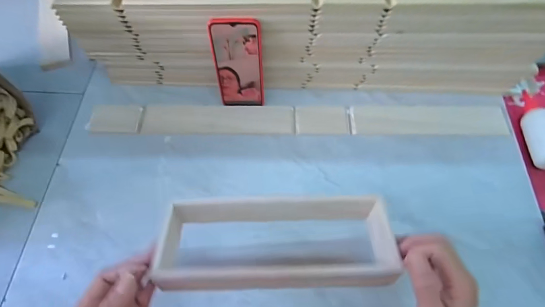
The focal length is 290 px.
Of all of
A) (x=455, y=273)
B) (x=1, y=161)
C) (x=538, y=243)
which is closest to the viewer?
(x=455, y=273)

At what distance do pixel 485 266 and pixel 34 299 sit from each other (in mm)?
662

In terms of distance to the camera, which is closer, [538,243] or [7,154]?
[538,243]

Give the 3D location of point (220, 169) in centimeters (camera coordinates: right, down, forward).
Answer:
(-9.1, 2.7, 50.5)

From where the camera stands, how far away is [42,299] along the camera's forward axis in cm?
41.8

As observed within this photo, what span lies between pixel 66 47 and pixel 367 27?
0.599 meters

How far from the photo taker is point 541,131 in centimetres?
48.6

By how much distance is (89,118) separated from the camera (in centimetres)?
53.7

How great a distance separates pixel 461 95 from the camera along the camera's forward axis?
53.2cm

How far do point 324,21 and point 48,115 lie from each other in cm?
52.1

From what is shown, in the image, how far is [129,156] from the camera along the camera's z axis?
0.509m

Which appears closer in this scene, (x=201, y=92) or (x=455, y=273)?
(x=455, y=273)

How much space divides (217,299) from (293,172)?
0.225 meters

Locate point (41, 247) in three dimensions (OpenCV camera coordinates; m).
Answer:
(-0.356, 0.144, 0.444)

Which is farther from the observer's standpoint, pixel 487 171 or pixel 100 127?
pixel 100 127

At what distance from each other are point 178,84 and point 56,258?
350 millimetres

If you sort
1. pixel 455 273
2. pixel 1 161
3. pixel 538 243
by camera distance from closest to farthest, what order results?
pixel 455 273 → pixel 538 243 → pixel 1 161

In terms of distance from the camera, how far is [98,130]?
1.728 feet

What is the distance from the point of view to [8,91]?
0.479 m

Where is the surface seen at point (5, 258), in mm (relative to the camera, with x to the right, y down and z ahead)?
(-407, 159, 440)

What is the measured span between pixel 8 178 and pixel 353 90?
627 millimetres

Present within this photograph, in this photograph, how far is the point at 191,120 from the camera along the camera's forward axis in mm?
538

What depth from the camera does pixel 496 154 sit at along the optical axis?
485 millimetres
